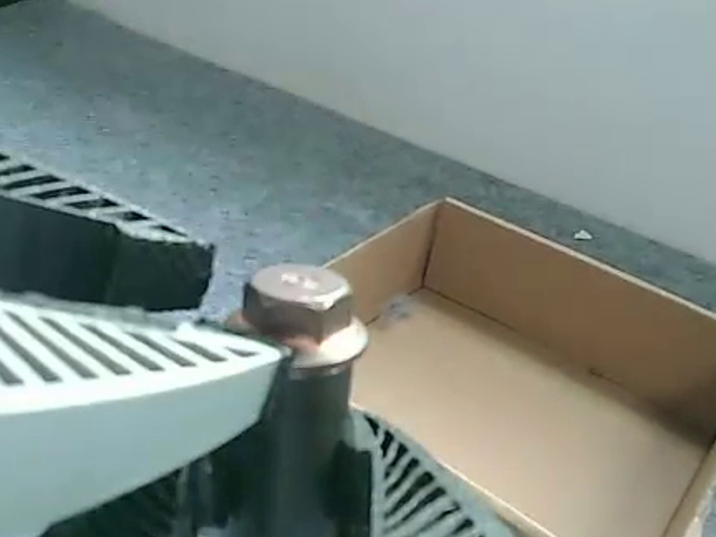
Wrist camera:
How far off is the point at <189, 433> from whoever took this picture? Report lengths in cm.
approximately 8.4 cm
Quick one: depth of the point at <87, 275>? Report lengths in cm.
approximately 11.1 cm
How far into the scene is the point at <264, 58>, counting from the camera? Report lengths in cm.
approximately 59.9 cm
Which is closer to where the photo was taken from, the point at <663, 234> or the point at <50, 262>?
the point at <50, 262>
Which one's nearer, the point at <633, 421> or the point at <7, 362>?
the point at <7, 362>
How far off is the point at <87, 275> from the point at <663, 234>? Report lengths in cm.
approximately 41.4 cm
what is distance between the point at <189, 433> and the point at <633, 421>
Report lengths in cm.
approximately 27.6 cm
Determine the distance from the point at <264, 58> to the point at <7, 362>. Report lengths in cm.
approximately 55.6 cm
